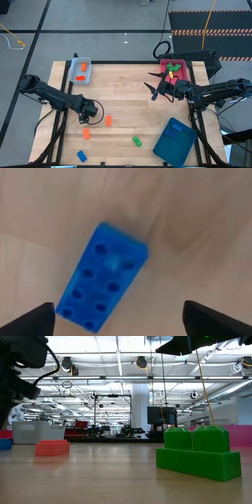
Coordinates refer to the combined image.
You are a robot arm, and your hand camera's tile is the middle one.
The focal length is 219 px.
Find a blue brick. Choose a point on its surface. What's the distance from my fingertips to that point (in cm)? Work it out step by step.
Where the fingertips would meet: at (119, 312), depth ≈ 11.0 cm
Blue brick: at (104, 279), depth ≈ 12.9 cm
Ahead = object depth − fingertip depth = 12.9 − 11.0 = 1.9 cm
Right of the fingertips ≈ -0.7 cm
Down from the fingertips ≈ -1.6 cm
Distance = √(ahead² + right² + down²) = √(1.9² + (-0.7)² + (-1.6)²) = 2.6 cm
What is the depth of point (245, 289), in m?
0.136
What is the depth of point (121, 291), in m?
0.130
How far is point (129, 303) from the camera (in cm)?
15.4
